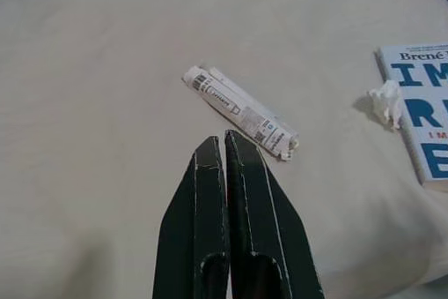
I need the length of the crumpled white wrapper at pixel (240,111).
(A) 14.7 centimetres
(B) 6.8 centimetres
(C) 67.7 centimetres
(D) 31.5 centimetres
(A) 14.7 centimetres
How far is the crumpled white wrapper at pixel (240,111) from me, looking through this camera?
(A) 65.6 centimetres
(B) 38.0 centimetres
(B) 38.0 centimetres
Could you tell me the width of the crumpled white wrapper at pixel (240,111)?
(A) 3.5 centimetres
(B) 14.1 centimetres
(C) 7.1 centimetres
(A) 3.5 centimetres
